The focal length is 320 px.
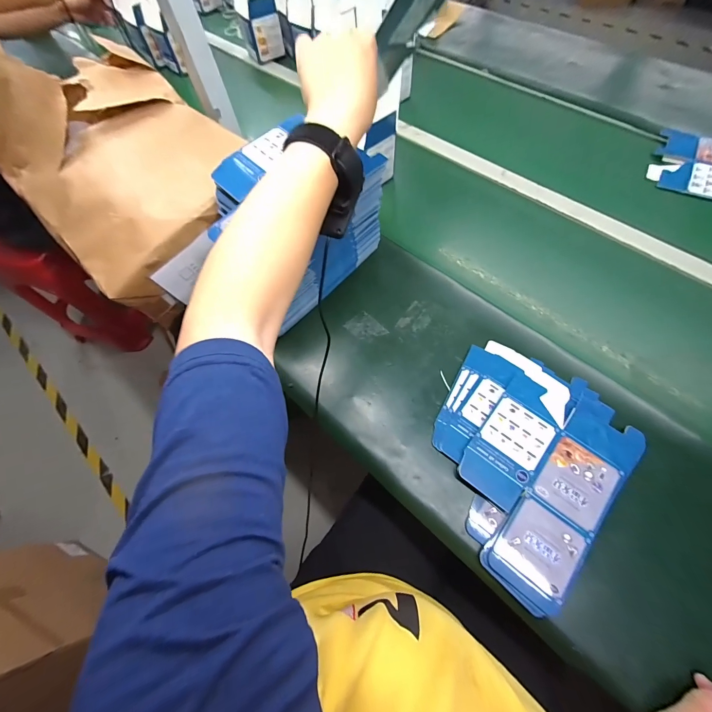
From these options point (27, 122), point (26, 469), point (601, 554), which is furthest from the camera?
point (26, 469)

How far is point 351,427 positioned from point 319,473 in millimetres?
745

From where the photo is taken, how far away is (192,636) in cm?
12.7

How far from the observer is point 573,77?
722 mm

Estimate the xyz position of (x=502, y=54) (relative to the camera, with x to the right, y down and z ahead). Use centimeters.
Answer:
(35.7, -73.3, 78.9)

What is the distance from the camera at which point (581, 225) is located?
1.890ft

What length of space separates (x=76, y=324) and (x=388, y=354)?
1415 mm

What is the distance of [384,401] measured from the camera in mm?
460

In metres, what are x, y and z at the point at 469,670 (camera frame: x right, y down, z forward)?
(0.080, 0.222, 0.229)

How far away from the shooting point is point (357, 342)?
49.6 centimetres

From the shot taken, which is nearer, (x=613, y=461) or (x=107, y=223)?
(x=613, y=461)

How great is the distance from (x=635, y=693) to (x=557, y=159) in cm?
85.8

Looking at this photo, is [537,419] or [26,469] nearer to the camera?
[537,419]

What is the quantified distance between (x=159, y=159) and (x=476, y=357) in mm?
600

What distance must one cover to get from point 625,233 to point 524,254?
21.9 cm

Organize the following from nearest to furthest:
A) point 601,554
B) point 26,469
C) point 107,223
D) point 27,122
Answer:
point 601,554 → point 107,223 → point 27,122 → point 26,469

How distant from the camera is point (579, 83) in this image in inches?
28.15

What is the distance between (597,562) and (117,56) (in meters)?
1.138

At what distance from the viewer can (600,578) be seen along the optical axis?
0.367 metres

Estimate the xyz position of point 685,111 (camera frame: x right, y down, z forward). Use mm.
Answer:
(698, -518, 688)

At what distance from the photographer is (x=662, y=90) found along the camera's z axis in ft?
2.339

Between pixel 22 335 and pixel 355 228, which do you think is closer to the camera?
pixel 355 228

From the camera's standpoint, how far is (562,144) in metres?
0.679
